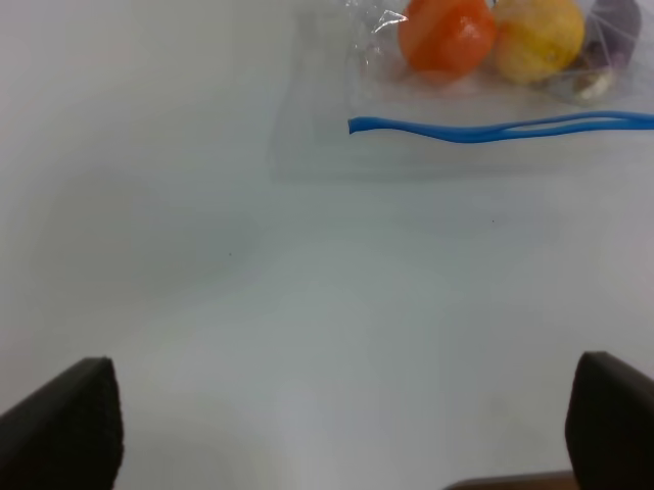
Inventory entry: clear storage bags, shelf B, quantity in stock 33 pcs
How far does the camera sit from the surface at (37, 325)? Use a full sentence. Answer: Along the camera's viewing axis, the surface at (37, 325) is 380 millimeters out.
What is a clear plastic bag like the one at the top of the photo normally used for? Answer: Holding or storing items
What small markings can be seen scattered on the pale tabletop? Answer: Tiny dark specks
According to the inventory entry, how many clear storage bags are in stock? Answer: 33 pcs
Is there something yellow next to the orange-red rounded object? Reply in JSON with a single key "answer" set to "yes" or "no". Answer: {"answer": "yes"}
